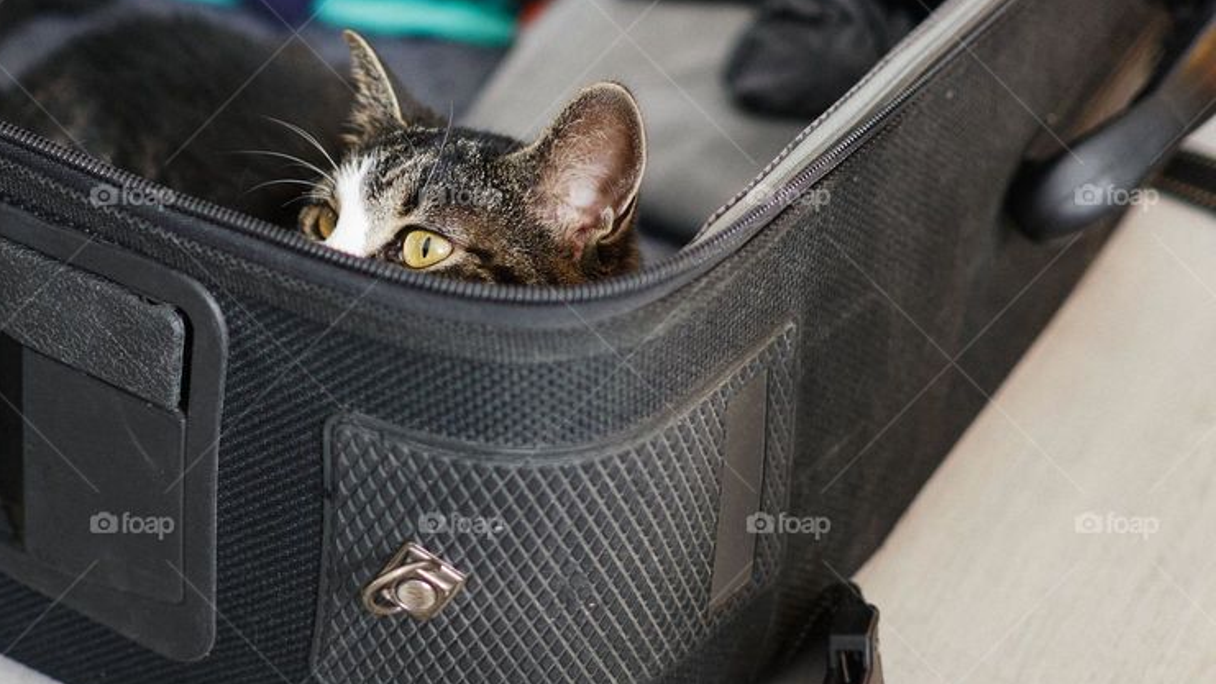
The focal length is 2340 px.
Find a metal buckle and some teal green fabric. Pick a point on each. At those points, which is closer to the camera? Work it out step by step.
Metal buckle: at (412, 584), depth ≈ 77.4 cm
Teal green fabric: at (370, 4), depth ≈ 121.9 cm
Depths: 77.4 < 121.9
Closer to the camera: metal buckle
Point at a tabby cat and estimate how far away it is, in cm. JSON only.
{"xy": [299, 133], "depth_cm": 98.9}
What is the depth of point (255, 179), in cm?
98.4
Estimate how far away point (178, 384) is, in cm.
78.8
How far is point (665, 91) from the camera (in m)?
1.116
